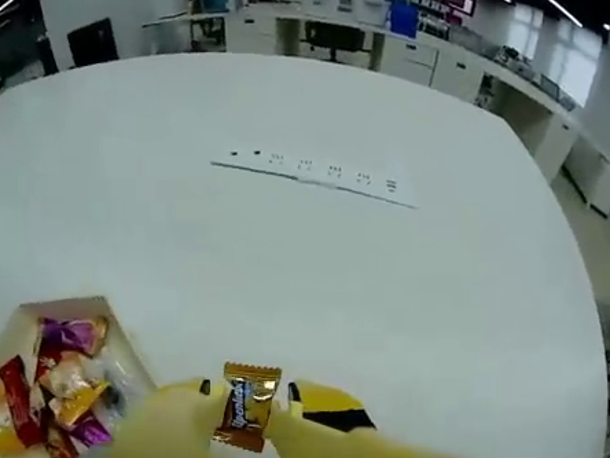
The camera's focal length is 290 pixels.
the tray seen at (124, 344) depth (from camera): 19.4cm
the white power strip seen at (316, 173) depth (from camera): 39.7cm
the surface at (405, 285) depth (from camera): 29.5cm
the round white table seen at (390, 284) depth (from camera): 29.4cm
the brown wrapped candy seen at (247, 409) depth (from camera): 10.4cm
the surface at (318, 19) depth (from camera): 165.9cm
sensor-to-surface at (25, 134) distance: 45.4cm
